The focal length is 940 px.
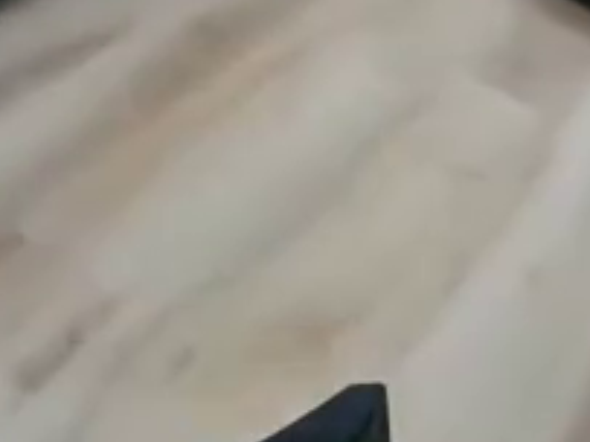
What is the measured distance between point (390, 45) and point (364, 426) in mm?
431

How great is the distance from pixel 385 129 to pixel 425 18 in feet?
0.309

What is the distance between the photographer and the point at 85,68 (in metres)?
0.462

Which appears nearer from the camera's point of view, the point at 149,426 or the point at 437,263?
the point at 149,426

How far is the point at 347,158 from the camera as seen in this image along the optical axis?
1.473 feet

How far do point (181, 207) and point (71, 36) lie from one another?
0.112m

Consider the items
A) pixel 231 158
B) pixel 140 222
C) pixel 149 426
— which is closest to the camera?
pixel 149 426

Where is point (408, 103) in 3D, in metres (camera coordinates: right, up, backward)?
(0.058, 0.059, -0.479)

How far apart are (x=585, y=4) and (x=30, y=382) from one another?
0.382 meters

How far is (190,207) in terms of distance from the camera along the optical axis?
418mm

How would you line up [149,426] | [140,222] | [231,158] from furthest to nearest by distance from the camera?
[231,158], [140,222], [149,426]

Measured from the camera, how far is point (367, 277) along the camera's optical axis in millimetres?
406

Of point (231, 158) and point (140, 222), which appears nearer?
point (140, 222)

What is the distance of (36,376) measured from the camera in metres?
0.360

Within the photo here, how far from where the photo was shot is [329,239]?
416 millimetres

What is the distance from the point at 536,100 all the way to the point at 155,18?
195mm

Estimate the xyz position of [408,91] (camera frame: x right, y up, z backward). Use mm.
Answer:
(59, 66, -486)

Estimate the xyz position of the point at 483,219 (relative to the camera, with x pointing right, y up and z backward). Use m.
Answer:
(0.088, 0.001, -0.435)

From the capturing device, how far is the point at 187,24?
493 millimetres

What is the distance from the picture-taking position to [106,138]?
0.437 metres

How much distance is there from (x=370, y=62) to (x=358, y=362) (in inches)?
7.11

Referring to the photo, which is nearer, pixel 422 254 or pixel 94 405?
pixel 94 405

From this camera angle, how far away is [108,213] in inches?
16.18
